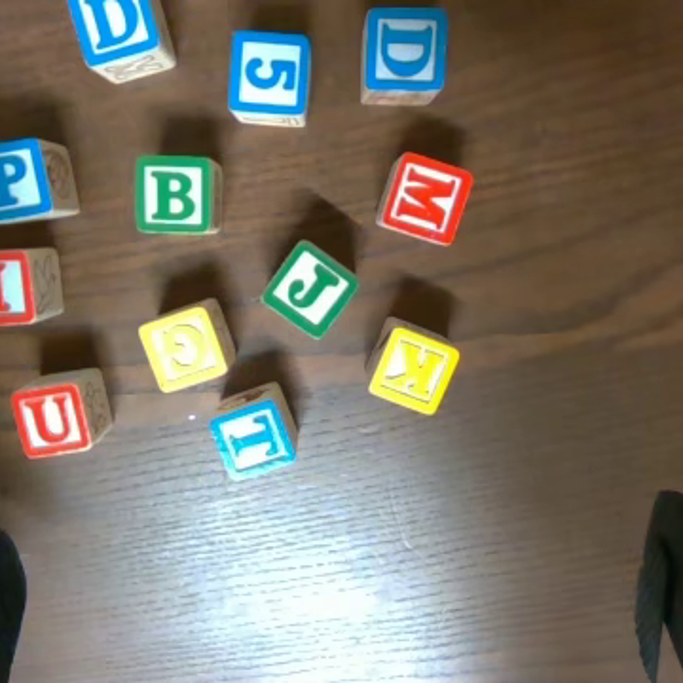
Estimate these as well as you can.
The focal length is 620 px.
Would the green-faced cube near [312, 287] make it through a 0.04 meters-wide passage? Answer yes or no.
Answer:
yes
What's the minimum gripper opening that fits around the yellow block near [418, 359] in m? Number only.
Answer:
0.032
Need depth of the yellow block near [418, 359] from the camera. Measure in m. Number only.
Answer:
0.256
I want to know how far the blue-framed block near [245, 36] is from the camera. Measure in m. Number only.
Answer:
0.235
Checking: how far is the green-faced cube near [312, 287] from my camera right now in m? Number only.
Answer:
0.252
